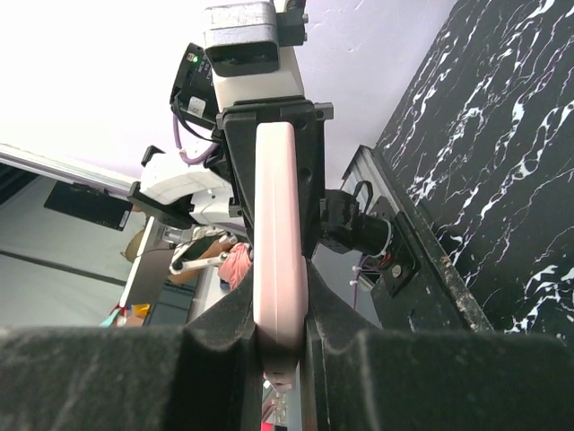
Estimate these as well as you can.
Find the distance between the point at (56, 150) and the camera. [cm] ~80.3 centimeters.
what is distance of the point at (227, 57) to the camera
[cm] ~20.1 centimeters.
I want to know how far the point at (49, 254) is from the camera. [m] ~2.922 meters.
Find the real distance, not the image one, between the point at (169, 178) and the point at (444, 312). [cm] ~38.6 centimeters.
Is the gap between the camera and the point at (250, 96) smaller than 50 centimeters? Yes.
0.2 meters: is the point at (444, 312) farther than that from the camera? Yes.
